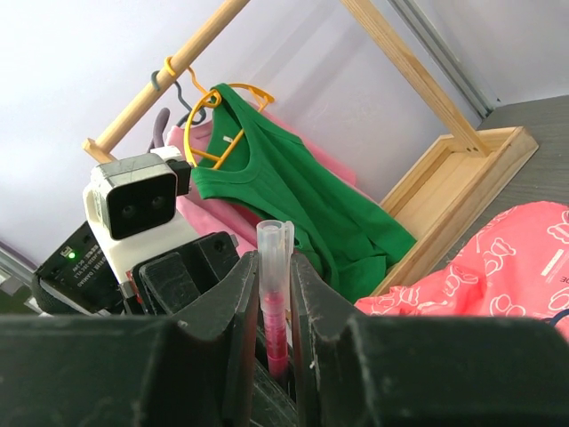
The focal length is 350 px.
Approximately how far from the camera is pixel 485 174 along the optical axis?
61.7 centimetres

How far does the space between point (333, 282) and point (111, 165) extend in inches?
19.92

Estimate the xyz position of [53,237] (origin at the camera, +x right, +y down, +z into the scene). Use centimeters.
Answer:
(-49.7, 4.3, 76.0)

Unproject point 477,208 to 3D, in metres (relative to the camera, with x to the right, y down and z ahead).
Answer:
(0.356, -0.016, 0.623)

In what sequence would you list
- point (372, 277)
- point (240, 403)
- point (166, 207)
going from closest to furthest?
point (240, 403) < point (166, 207) < point (372, 277)

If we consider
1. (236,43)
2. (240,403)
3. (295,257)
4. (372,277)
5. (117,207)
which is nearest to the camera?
(240,403)

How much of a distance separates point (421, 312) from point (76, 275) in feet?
1.33

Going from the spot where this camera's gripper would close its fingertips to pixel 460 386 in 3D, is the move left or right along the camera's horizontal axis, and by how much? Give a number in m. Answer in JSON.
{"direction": "right", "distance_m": 0.018}

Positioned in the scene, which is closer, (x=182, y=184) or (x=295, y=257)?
(x=295, y=257)

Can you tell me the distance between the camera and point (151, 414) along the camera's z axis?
0.111ft

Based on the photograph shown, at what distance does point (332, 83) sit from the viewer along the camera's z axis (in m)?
0.82

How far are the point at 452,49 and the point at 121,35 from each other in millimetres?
750

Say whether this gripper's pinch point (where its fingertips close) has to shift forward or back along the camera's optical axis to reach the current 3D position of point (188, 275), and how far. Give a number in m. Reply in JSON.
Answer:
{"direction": "forward", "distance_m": 0.046}

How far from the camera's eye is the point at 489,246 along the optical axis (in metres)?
0.48

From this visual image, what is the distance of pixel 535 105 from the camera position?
73.3 cm

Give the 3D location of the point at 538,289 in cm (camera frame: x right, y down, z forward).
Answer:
(31.3, 8.7, 41.8)

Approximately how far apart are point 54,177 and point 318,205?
56.3cm

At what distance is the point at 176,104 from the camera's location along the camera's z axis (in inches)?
29.87

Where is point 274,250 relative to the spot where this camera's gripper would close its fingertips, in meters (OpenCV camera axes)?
(0.000, -0.005, -0.010)

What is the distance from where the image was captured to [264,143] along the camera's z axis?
0.65 meters

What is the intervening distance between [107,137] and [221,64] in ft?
1.06

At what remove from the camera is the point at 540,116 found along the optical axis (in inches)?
27.43

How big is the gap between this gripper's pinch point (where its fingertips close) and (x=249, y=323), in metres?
0.06

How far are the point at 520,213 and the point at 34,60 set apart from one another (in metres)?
0.92

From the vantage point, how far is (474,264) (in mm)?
494

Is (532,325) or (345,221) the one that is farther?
(345,221)

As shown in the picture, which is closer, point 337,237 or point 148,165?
point 148,165
